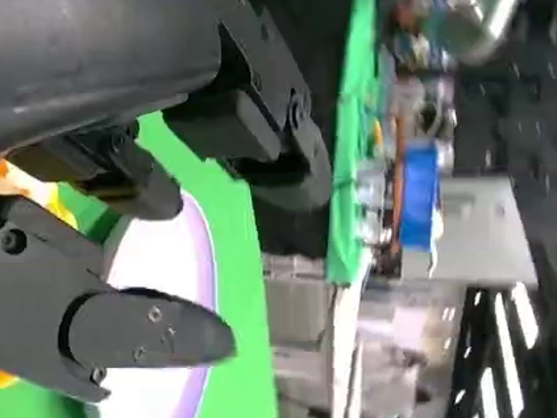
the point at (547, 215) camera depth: 2.363m
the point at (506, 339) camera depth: 5.873m
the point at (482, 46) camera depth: 1.589m
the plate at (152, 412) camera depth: 0.377m
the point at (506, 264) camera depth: 1.529m
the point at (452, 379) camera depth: 5.901m
